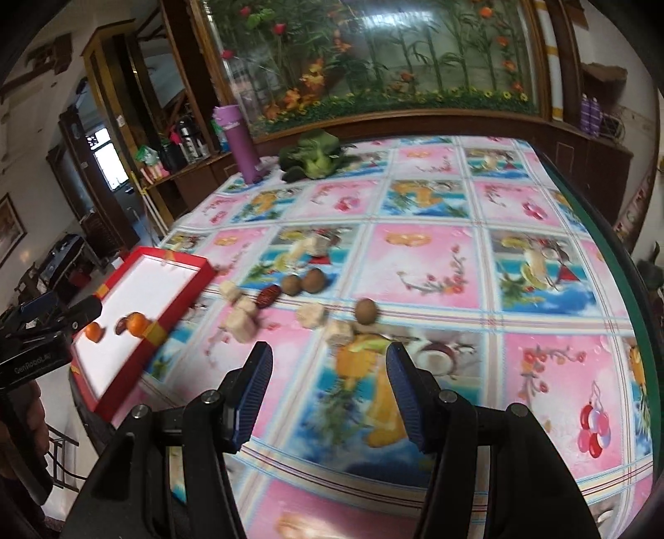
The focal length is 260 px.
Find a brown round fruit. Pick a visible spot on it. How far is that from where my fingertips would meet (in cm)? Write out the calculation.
Where the fingertips would meet: at (331, 350), depth ≈ 12.9 cm
Brown round fruit: at (365, 307), depth ≈ 20.2 cm
Forward = object depth - fingertip depth = 20.2 - 12.9 = 7.3 cm
Right of the fingertips ≈ 2.8 cm
Down from the fingertips ≈ -1.4 cm
Distance = sqrt(forward^2 + right^2 + down^2) = sqrt(7.3^2 + 2.8^2 + (-1.4)^2) = 7.9 cm
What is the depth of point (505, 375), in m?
0.143
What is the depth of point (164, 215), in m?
1.850
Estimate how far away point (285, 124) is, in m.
1.235
